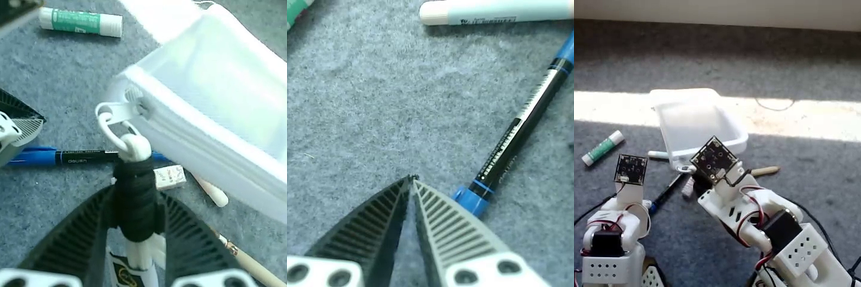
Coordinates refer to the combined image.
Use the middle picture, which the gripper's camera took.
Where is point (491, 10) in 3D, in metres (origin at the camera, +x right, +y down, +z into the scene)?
(0.029, -0.064, 0.133)

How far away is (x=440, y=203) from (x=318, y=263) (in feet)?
0.177

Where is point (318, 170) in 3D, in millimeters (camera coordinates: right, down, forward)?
(-58, 14, 139)

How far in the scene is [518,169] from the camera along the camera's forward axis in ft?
0.440

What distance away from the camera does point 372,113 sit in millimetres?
141

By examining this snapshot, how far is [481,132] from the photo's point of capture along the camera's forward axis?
0.451 feet

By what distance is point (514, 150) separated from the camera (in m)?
0.127

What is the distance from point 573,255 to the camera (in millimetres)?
128

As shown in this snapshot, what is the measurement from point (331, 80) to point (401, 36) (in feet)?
0.144

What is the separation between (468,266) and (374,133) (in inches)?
3.49

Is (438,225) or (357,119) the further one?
(357,119)

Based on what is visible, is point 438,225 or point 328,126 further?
point 328,126

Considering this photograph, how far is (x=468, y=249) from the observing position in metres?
0.082

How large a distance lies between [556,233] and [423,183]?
66 millimetres

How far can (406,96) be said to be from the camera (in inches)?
5.56

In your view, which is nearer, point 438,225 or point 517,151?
point 438,225

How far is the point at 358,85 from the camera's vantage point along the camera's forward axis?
0.467 ft
